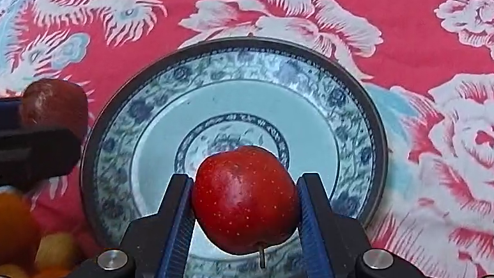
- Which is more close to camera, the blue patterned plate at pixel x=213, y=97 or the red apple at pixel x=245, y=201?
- the red apple
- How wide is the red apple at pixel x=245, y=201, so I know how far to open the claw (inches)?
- 1.3 in
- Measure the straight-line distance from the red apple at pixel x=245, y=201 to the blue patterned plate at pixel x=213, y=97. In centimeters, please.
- 12.3 cm
